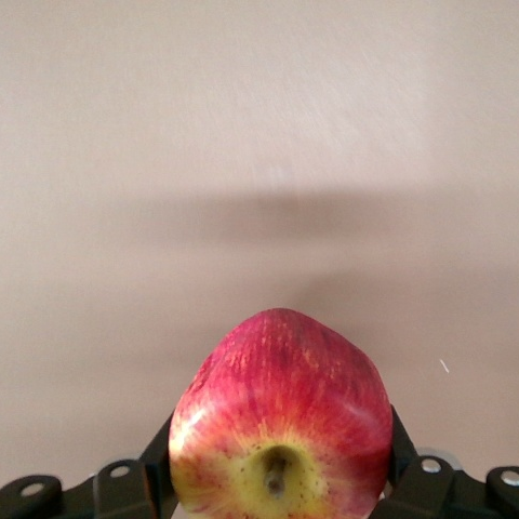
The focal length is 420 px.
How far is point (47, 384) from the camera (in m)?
0.281
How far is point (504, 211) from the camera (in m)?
0.256
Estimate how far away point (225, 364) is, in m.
0.120
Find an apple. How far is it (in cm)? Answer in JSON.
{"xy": [281, 427], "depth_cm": 11.0}
